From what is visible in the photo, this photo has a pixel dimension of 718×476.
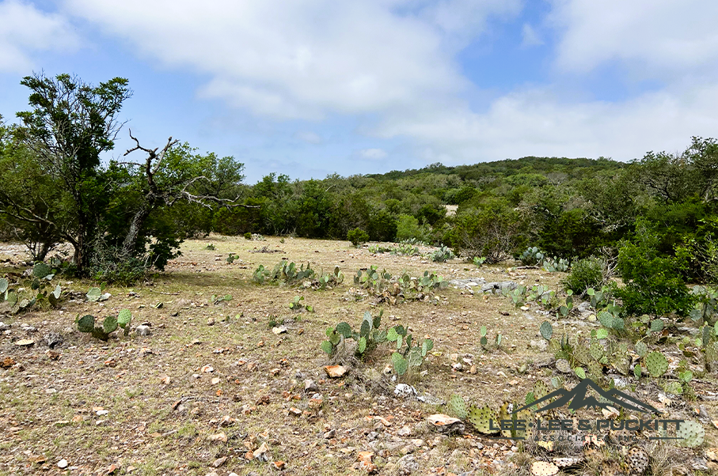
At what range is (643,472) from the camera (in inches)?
99.5

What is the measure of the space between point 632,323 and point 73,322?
326 inches

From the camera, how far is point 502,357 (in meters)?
5.20

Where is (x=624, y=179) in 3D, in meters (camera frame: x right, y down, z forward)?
(12.65, -2.77, 19.03)

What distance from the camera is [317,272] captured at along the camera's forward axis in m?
11.1

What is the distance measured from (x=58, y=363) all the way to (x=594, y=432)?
5163mm

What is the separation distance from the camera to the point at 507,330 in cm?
650

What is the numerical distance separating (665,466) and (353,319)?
14.9ft

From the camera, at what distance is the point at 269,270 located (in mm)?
10680

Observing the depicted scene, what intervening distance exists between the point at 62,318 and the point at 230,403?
3.70 m

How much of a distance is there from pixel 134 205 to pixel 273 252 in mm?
7383

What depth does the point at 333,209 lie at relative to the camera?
2692 cm

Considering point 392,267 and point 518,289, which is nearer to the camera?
point 518,289

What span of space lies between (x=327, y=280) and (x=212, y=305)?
9.52 ft

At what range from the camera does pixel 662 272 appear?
6.66m

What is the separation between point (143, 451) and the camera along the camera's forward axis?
2881mm

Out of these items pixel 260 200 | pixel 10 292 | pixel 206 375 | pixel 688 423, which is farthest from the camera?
pixel 260 200

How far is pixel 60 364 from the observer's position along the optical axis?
425 centimetres

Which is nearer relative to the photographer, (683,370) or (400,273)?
(683,370)

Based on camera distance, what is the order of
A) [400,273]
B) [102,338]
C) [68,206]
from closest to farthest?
[102,338] < [68,206] < [400,273]

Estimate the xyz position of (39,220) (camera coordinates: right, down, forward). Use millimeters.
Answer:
(-6420, -358, 8031)

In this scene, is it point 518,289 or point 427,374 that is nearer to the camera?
point 427,374

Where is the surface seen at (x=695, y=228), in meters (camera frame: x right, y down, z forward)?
(9.86, -0.29, 11.70)
